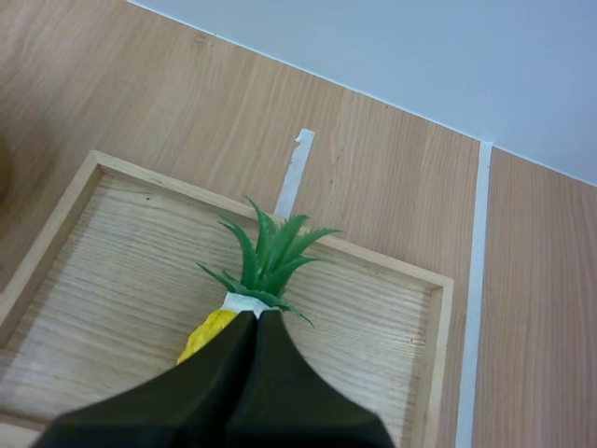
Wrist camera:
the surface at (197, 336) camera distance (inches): 7.2
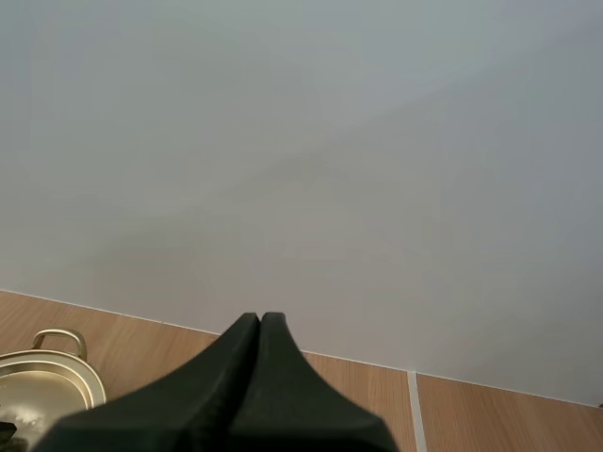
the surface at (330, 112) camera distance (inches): 11.6
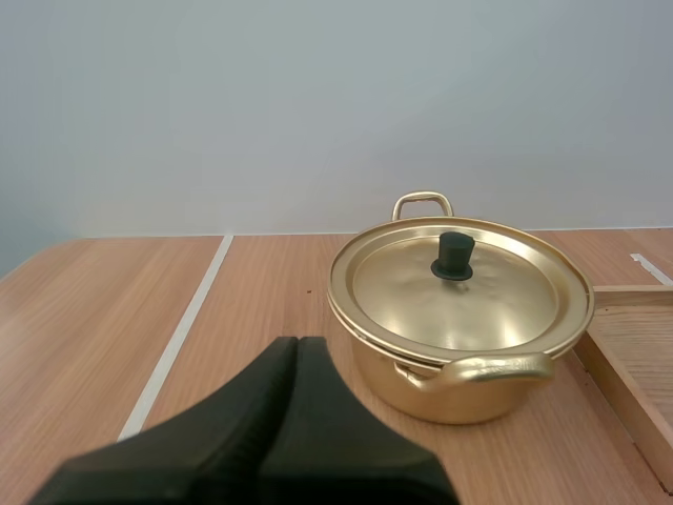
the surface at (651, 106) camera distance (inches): 16.1
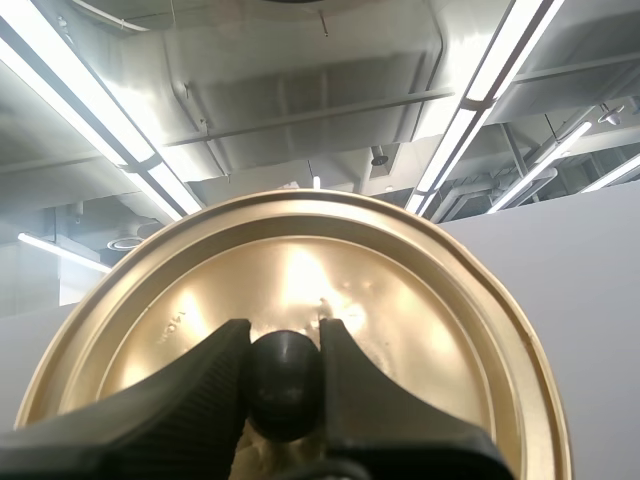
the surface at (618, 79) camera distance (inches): 97.5
